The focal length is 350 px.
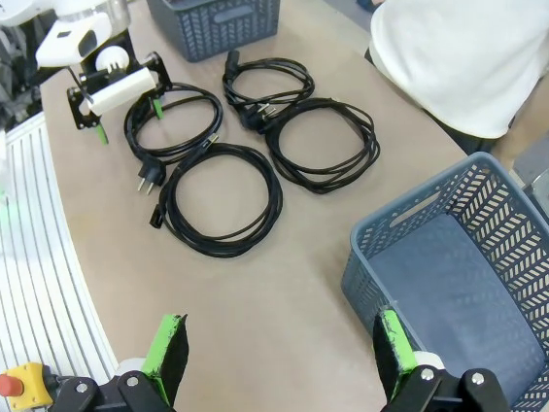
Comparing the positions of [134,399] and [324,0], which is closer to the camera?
[134,399]

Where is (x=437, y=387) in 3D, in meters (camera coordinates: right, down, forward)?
(0.047, 0.052, 0.084)

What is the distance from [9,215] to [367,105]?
0.78 m

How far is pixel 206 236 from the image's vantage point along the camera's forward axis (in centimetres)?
44.0

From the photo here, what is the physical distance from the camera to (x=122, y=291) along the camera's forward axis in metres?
0.41

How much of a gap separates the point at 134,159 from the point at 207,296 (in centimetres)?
25.0

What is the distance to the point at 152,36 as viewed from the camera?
68.5 centimetres

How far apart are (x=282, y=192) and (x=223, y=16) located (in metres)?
0.35

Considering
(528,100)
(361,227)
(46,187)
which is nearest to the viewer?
(361,227)

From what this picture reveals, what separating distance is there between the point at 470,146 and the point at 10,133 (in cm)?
110.5

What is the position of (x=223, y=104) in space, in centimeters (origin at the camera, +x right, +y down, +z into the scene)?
(-8.4, -17.1, 57.0)

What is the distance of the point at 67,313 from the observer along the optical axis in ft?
1.73

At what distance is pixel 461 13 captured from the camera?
418mm

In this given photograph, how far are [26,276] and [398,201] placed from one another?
0.66m

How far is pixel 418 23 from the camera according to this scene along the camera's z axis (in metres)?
0.49

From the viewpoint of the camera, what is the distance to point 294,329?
391 mm

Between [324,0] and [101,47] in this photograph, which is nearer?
[101,47]

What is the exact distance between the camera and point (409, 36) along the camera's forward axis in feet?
1.71

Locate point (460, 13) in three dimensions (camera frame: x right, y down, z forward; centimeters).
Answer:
(27.6, -29.2, 41.9)

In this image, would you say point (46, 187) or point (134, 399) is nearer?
point (134, 399)

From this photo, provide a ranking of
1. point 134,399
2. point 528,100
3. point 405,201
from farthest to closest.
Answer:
1. point 528,100
2. point 405,201
3. point 134,399

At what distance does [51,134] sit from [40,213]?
0.18m

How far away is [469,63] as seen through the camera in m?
0.46
